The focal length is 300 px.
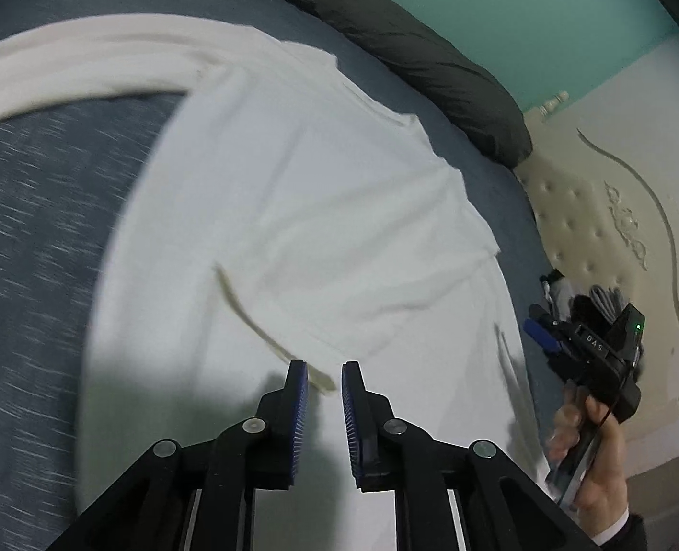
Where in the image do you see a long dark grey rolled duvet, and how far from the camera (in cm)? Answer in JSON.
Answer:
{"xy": [418, 45], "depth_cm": 66.6}

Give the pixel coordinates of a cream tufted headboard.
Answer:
(585,213)

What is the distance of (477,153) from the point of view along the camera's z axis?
2.880 feet

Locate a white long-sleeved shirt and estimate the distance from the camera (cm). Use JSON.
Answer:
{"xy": [322, 213], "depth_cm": 20.2}

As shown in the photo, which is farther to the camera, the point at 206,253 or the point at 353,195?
the point at 353,195

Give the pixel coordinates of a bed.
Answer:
(10, 299)

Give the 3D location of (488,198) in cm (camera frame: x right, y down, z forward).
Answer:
(38.3, -19.9, 66.6)

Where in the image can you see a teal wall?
(537,12)

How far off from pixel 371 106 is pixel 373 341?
0.39m

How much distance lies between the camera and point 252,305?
0.458ft

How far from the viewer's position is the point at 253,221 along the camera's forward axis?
0.16 metres

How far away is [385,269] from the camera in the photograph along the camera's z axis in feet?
0.72

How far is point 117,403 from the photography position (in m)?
0.08

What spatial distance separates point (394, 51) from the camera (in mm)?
659

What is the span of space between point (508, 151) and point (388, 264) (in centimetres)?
107.7

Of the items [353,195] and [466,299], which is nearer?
[353,195]

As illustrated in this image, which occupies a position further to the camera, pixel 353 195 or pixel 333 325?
pixel 353 195

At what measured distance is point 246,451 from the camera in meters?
0.06

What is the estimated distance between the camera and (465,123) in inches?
34.13

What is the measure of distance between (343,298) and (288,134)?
143 mm

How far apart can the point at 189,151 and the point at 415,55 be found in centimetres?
85.3

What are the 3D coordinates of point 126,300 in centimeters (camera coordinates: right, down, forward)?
(-9.2, 1.0, 10.2)
